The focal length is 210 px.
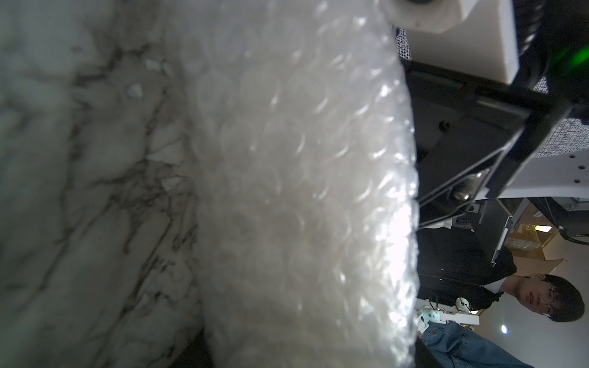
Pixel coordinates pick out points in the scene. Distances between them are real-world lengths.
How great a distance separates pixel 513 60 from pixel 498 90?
0.012 meters

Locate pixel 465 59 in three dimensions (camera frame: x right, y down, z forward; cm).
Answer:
(7.0, -4.9, 8.6)

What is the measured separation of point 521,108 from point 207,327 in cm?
12.6

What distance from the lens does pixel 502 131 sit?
0.234 feet

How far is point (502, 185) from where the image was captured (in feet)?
0.326

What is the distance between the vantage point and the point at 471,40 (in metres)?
0.079

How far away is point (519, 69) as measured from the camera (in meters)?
0.082

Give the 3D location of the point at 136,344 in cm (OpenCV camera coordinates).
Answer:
(-4.6, 4.2, 5.8)

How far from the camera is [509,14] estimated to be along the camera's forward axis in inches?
2.90

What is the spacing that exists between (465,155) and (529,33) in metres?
0.052

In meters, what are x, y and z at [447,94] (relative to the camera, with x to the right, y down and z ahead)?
(0.069, -0.040, 0.096)

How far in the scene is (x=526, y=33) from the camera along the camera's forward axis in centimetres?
7.7

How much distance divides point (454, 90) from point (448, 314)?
3.461 feet

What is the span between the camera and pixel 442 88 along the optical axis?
0.098m

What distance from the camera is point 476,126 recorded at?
0.077 metres

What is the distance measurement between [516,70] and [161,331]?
0.151 metres

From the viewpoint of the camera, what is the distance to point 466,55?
3.32 inches
